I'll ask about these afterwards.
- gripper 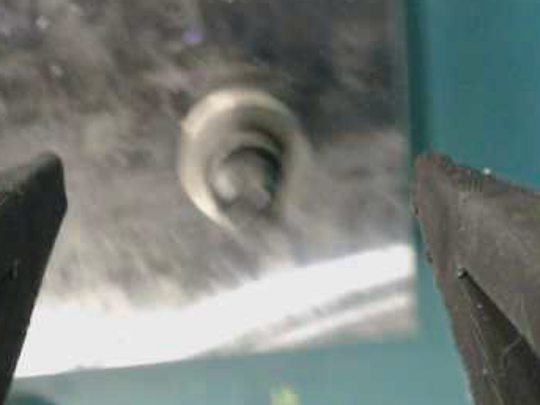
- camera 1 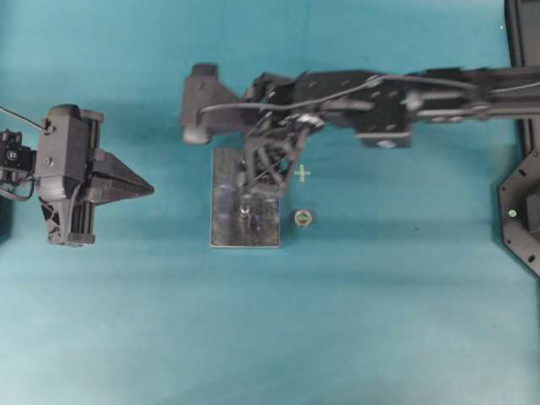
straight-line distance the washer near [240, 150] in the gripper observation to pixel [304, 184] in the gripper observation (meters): 0.045
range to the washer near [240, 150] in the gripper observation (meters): 0.181
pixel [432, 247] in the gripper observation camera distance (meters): 0.149
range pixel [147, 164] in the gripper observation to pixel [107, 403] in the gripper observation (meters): 0.076
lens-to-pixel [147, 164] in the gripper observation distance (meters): 0.220
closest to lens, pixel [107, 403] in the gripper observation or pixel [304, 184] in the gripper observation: pixel [304, 184] in the gripper observation
